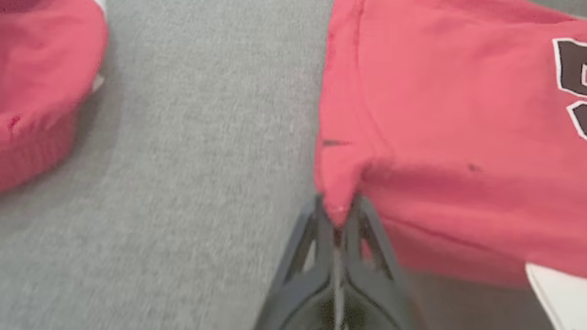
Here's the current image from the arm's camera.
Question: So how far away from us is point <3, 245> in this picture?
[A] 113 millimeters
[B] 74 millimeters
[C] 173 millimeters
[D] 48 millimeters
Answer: C

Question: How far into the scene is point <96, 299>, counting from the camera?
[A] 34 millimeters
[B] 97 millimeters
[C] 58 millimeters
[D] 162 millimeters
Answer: D

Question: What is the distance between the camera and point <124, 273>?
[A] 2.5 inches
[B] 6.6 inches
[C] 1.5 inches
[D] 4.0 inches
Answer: B

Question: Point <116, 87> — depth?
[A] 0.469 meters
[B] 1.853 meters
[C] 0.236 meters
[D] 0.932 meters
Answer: C

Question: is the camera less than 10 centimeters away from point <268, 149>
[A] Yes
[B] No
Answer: B

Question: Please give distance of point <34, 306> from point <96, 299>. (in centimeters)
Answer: 1.9 centimeters

